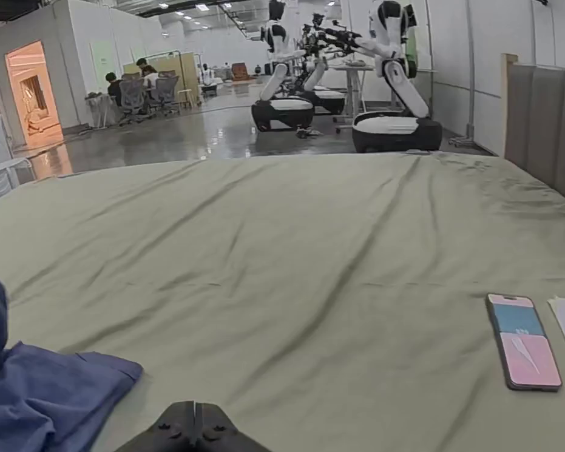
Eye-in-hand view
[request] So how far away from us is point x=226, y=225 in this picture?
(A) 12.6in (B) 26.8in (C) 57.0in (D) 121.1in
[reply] (B) 26.8in
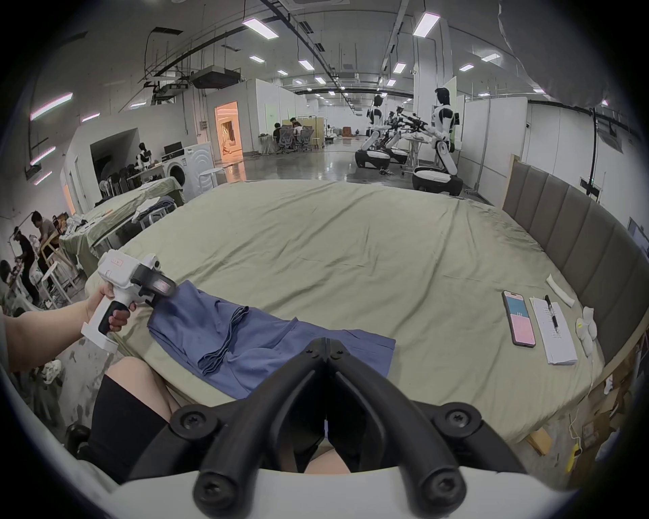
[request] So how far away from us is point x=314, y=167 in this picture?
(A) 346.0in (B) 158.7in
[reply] (B) 158.7in
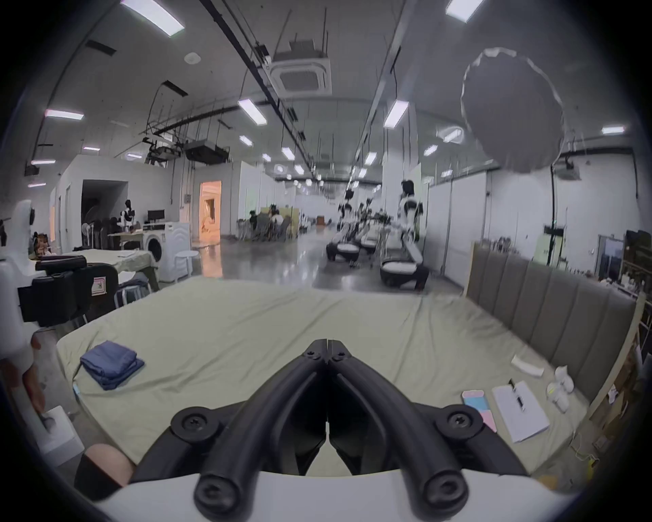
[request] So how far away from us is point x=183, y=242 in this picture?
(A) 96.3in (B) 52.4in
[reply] (A) 96.3in
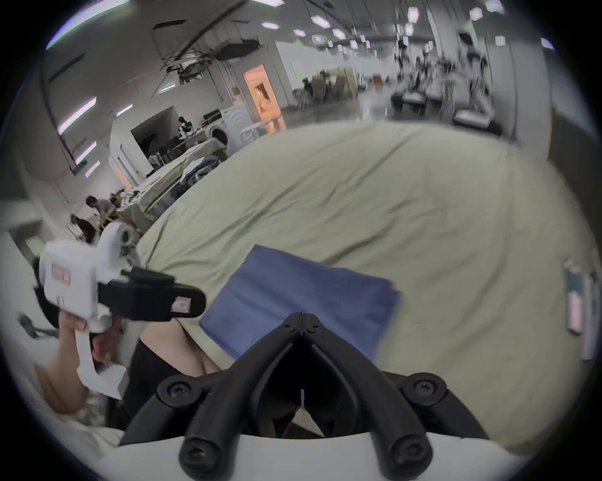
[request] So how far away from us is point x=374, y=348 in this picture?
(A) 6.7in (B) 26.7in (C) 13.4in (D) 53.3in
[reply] (A) 6.7in
